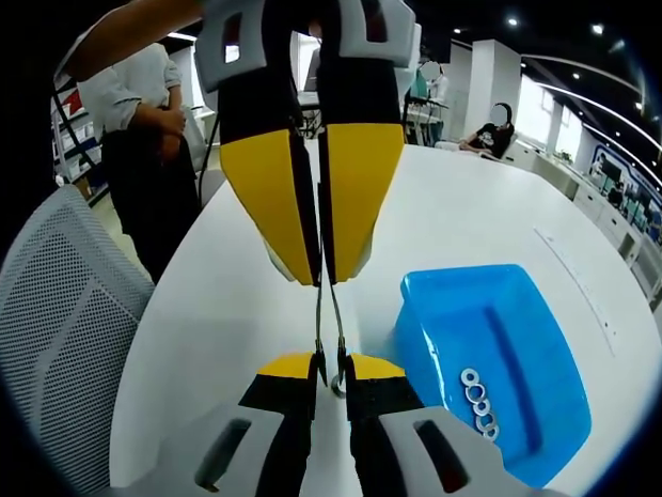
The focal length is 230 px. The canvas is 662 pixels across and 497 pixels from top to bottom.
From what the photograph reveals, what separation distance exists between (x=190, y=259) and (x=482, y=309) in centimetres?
30.5

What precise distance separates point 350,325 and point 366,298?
0.100ft

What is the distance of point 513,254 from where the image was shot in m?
0.236

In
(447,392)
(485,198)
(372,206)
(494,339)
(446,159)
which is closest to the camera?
(372,206)

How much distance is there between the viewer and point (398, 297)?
0.190 m

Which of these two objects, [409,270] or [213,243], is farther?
[213,243]

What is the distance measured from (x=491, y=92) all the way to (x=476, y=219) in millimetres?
4230

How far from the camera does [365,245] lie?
0.066 m

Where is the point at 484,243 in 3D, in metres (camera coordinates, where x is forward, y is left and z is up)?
(0.254, -0.206, 0.008)

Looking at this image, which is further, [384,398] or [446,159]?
[446,159]

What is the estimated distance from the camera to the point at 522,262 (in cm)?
22.6

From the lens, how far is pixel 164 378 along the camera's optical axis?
11.7cm

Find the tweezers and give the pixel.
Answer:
[340,325]

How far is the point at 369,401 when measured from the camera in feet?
0.211

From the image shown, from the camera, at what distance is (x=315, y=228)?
0.071 meters

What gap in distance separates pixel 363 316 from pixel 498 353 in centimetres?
12.4

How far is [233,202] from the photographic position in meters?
0.320

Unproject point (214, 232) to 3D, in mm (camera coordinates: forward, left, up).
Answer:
(261, 149, 21)

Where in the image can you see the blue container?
(419, 345)
